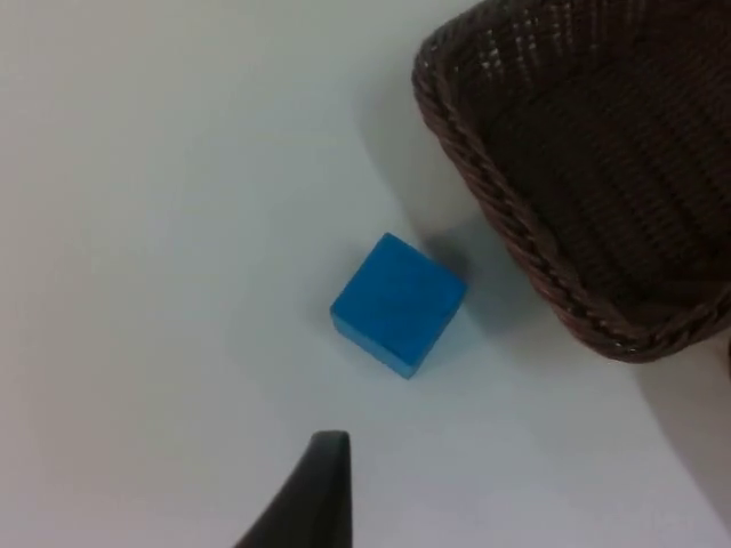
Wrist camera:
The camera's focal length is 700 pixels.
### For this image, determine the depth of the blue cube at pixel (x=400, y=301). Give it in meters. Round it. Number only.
0.33

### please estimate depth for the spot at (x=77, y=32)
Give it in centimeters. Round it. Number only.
44

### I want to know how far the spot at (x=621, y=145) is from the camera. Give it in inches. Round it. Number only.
15

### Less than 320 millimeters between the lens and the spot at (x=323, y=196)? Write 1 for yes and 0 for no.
0

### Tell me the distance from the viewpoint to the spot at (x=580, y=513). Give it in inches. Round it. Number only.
14

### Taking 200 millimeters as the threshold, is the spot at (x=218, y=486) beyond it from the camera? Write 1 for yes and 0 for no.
1

